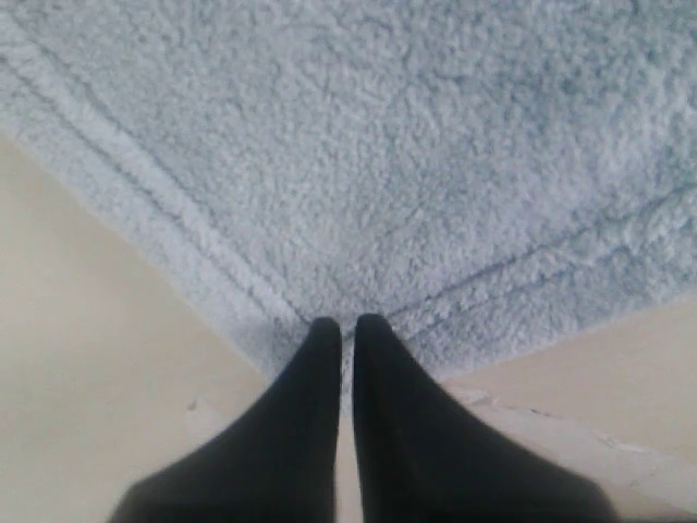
depth of the surface at column 161, row 76
a) 7.4 inches
b) 4.0 inches
c) 13.7 inches
d) 2.2 inches
Answer: b
Do you think the table at column 88, row 361 or the towel at column 381, row 163 is closer to the camera?
a) the table
b) the towel
Answer: b
What's the camera depth reading for the surface at column 159, row 124?
a) 19.8 inches
b) 4.3 inches
c) 2.0 inches
d) 9.2 inches
Answer: b
Compare the depth of the surface at column 174, row 473 and the surface at column 74, row 17; which is closer to the camera?
a) the surface at column 174, row 473
b) the surface at column 74, row 17
Answer: a
